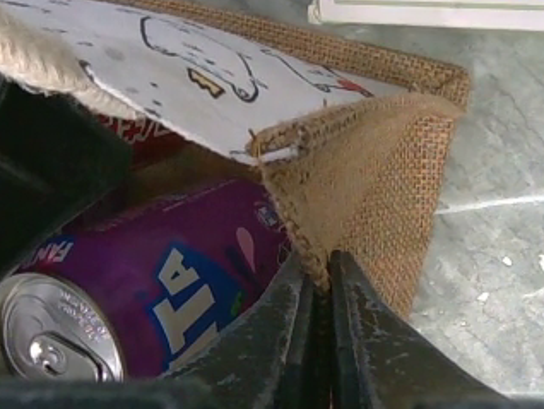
### Checking: how far is point x=209, y=211 from my camera right now (centimeters)?
25.0

### How far off is point x=486, y=23 from whoever took this picture (centimeters)?
20.0

### Which would the camera see as farther away: point x=192, y=237 or point x=212, y=166?
point x=212, y=166

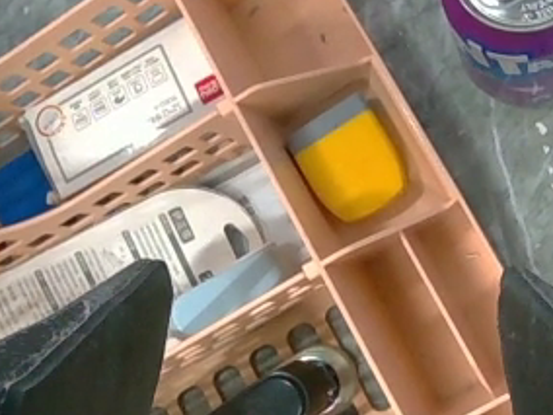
### Checking: how far is point x=252, y=20 from my camera right now (centimeters)?
42.4

### How far off is point x=365, y=156 from whoever took this picture (centimeters)?
35.2

### Which would the camera see as farther away: point x=16, y=16 or point x=199, y=108?
point x=16, y=16

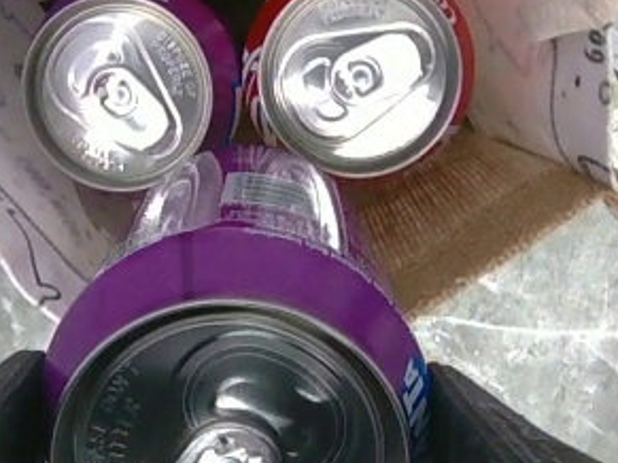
### Checking: how far is point x=219, y=130 from my camera right now (centimeters)?
23.7

### How far off is point x=451, y=15 from whoever took this picture (centimeters)?
22.4

### Which would the camera see as farther away: point x=183, y=391 or point x=262, y=166?
point x=262, y=166

